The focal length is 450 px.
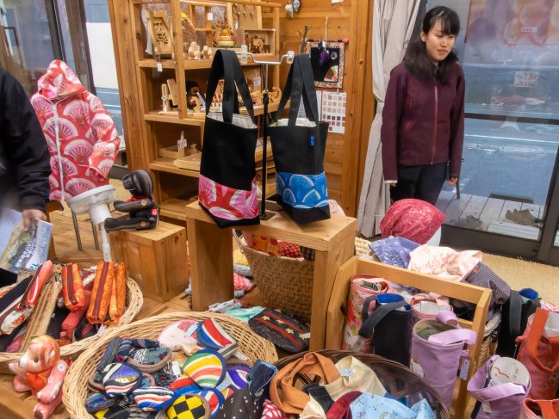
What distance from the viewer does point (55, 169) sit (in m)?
2.24

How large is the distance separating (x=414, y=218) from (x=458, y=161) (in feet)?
3.38

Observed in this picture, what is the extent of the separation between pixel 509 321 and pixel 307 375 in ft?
2.15

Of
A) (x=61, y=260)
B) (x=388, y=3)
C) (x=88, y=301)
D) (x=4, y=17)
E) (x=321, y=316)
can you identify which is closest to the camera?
(x=321, y=316)

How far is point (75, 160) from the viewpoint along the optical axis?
2.24 meters

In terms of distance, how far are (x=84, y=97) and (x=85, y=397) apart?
1613 millimetres

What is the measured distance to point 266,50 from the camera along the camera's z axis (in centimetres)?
346

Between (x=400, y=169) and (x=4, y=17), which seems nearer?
(x=400, y=169)

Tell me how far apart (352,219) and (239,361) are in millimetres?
463

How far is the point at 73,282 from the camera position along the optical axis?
1312mm

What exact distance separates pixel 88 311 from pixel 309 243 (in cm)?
68

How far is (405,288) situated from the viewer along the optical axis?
129cm

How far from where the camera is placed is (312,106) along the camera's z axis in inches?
39.8

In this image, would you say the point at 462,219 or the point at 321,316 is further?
the point at 462,219

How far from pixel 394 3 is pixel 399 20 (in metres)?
0.12

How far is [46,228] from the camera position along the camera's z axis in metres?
1.41

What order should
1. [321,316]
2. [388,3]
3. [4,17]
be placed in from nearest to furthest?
[321,316] → [388,3] → [4,17]

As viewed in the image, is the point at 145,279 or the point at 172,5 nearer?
the point at 145,279

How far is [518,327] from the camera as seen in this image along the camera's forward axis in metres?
1.25

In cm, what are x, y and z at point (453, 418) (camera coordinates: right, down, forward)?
(42, 51, 108)

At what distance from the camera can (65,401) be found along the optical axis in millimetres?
959

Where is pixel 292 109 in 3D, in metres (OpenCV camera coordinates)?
(0.03, -0.22, 0.97)

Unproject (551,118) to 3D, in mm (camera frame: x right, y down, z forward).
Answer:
(1761, -591, 2871)
